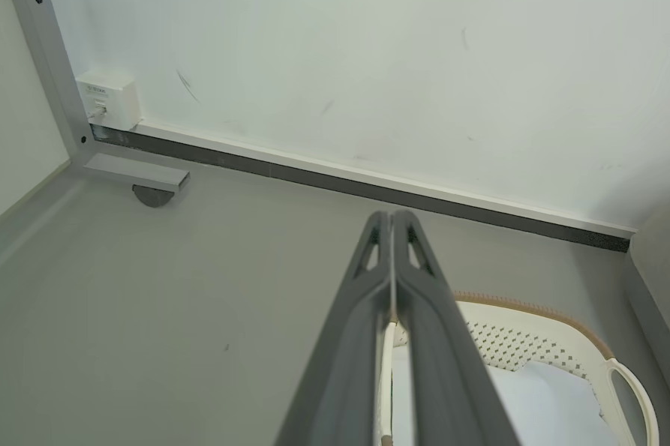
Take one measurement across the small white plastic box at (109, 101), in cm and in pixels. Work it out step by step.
Real size ≈ 11.1 cm
Edge pixels: (103, 70), (116, 129)
Size in the image = sqrt((116 - 103)^2 + (129 - 70)^2) = 60 px
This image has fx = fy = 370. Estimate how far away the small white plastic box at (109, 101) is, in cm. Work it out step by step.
Depth = focal length * real size / size in the image = 370 * 11.1 / 60 = 68.5 cm
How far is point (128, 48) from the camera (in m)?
0.65
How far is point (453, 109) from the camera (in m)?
0.67
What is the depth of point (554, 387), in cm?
50.2
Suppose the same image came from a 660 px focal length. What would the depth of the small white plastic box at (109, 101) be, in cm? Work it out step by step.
Depth = focal length * real size / size in the image = 660 * 11.1 / 60 = 122.1 cm
